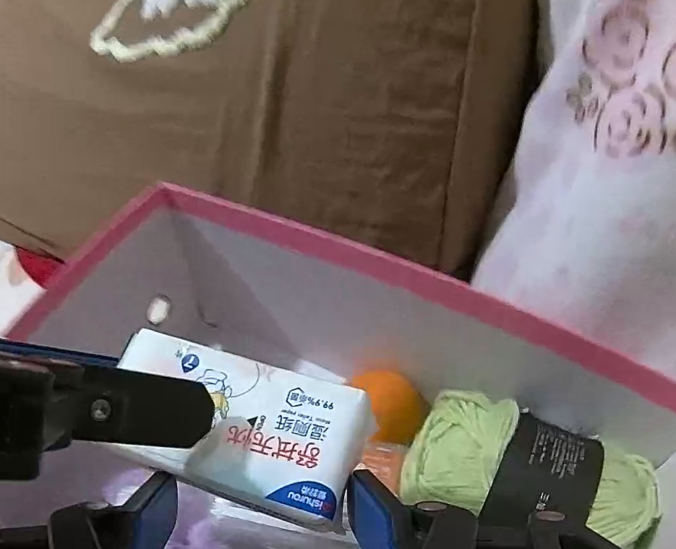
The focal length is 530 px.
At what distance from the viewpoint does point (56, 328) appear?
223 millimetres

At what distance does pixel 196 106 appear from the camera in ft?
0.895

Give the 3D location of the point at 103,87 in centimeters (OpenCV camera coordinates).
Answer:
(-14.6, -12.6, 31.1)

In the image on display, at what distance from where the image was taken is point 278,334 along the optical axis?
302 millimetres

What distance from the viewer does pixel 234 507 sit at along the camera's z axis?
0.727ft

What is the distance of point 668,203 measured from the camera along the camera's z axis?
173 millimetres

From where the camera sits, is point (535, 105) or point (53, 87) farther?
point (53, 87)

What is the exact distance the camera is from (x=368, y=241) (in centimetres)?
25.6

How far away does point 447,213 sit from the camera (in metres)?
0.256

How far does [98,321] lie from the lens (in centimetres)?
24.9

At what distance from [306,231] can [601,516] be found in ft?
0.546

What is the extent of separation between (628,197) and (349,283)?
0.125 meters

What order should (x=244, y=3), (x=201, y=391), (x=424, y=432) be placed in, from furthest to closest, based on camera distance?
1. (x=244, y=3)
2. (x=424, y=432)
3. (x=201, y=391)

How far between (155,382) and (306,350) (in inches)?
7.40

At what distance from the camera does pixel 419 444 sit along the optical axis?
0.217 meters

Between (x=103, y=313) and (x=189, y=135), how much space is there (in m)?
0.106

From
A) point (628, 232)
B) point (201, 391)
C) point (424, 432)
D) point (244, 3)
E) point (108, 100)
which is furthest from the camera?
point (108, 100)

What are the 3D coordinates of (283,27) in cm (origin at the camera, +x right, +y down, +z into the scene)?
(-2.2, -12.0, 23.9)

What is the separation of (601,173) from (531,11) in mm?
98

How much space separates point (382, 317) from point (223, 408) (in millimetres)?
119

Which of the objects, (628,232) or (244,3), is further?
(244,3)

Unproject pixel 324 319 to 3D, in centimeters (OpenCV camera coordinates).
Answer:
(-0.7, 2.2, 26.7)

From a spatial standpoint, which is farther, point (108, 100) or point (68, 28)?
point (68, 28)
